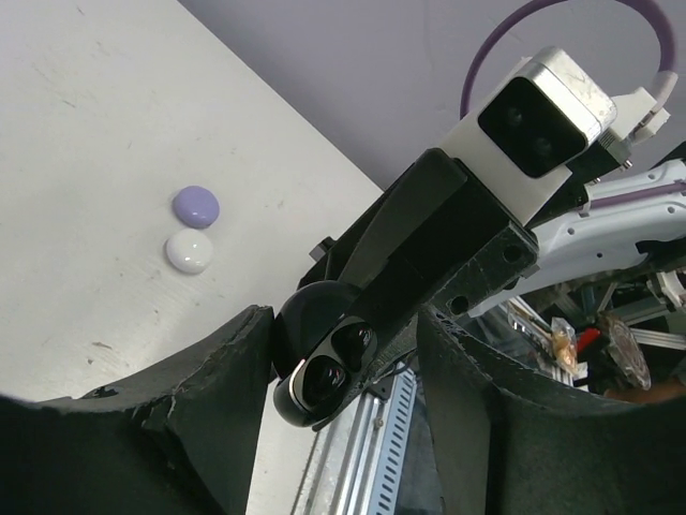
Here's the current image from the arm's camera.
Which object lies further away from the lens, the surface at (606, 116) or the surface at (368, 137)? surface at (368, 137)
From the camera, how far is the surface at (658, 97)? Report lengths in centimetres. 18.8
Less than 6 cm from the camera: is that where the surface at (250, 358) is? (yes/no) No
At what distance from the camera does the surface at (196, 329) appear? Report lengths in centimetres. 42.4
